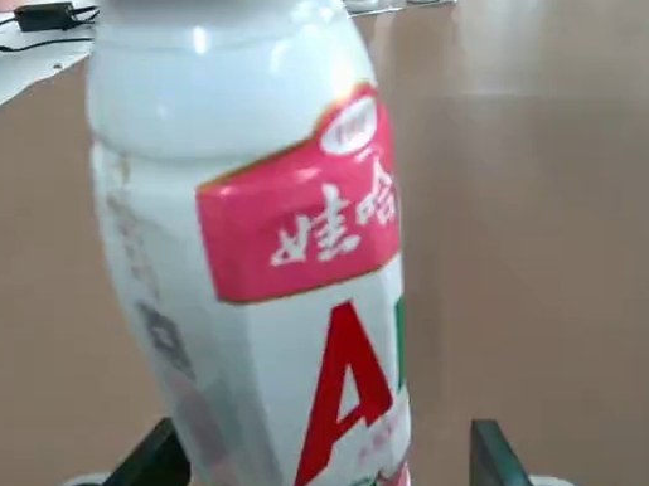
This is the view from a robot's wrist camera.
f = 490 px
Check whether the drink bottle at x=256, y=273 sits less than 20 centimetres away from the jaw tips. yes
